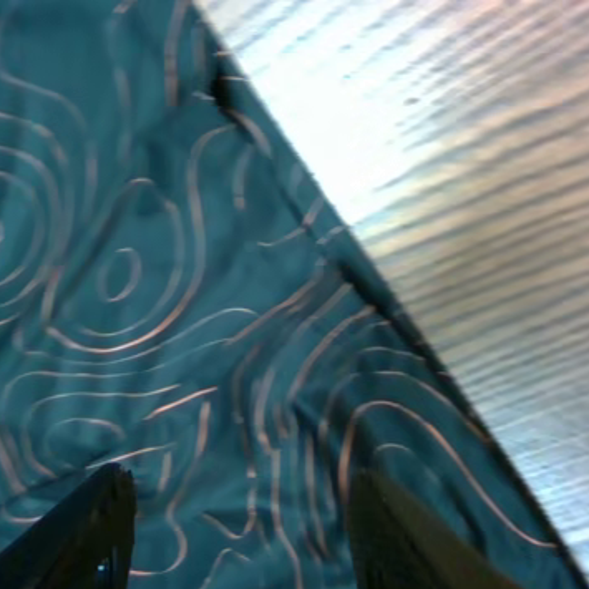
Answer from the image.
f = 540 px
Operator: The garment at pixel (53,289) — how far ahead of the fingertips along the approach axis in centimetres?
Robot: Estimated 15.6 cm.
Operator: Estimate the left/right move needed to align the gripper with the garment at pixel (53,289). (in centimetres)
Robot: Probably 8.7 cm left.
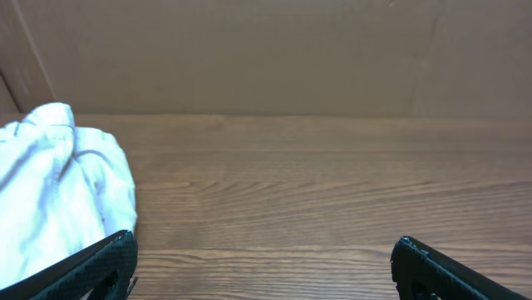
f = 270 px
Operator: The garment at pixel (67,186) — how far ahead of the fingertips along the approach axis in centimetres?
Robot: Estimated 16.4 cm.
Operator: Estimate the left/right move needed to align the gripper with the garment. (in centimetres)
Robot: Probably 20.9 cm left.
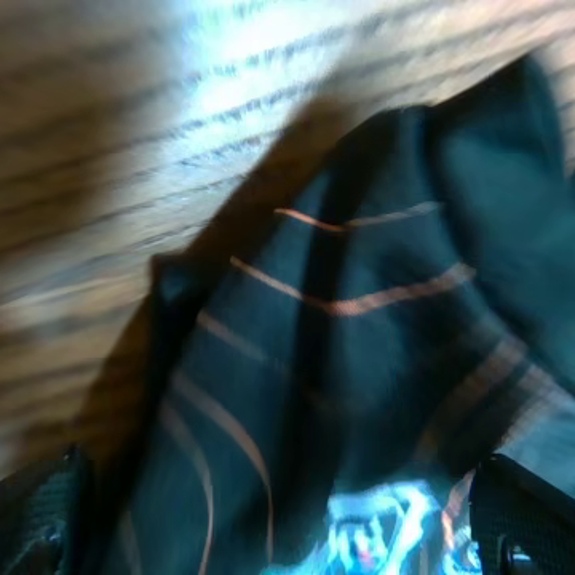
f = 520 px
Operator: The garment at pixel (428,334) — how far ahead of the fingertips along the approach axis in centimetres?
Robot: Estimated 2.0 cm.
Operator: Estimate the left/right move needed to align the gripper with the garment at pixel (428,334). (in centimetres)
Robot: Probably 3.0 cm right.
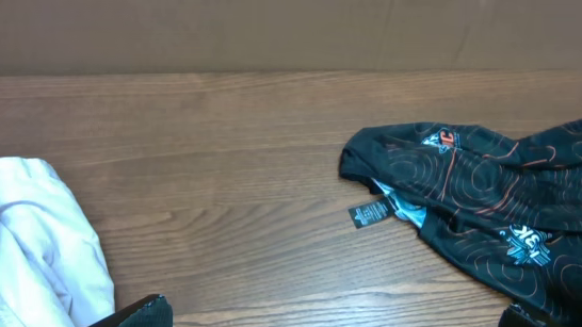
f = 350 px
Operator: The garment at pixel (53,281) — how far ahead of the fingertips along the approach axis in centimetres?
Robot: Estimated 16.9 cm.
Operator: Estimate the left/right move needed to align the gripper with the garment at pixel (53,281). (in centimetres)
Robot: Probably 25.4 cm left.
